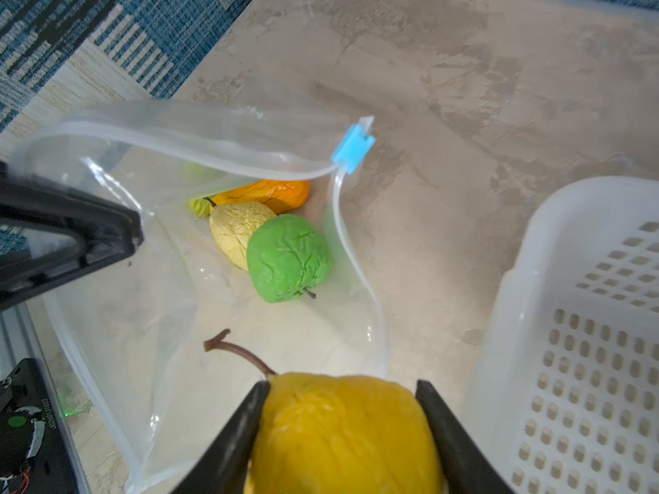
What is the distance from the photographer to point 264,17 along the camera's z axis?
1.538 ft

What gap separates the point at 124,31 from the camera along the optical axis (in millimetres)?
462

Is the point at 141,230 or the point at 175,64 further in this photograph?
the point at 175,64

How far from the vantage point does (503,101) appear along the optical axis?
0.28 metres

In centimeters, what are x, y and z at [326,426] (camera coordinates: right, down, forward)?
(-0.1, 4.0, 6.7)

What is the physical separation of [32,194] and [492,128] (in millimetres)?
328

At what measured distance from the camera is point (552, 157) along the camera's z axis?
0.24 m

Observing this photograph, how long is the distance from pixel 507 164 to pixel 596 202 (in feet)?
0.45

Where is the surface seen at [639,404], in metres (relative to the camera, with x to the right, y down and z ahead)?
(0.210, 0.100, 0.179)

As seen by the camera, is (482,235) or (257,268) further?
(482,235)

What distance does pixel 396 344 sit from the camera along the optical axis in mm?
246

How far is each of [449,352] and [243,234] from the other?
203 mm

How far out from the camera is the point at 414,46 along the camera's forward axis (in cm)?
33.8

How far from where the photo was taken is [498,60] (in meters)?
0.29

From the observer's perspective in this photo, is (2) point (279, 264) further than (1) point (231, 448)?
Yes

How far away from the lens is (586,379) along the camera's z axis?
193 mm

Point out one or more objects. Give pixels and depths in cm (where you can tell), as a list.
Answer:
- pale pear (237,233): 26.1 cm
- basket (504,299): 13.6 cm
- green apple (288,259): 21.0 cm
- yellow pear (342,432): 6.5 cm
- blue slider (352,148): 9.5 cm
- bag (157,307)

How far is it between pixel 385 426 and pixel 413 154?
0.903 ft
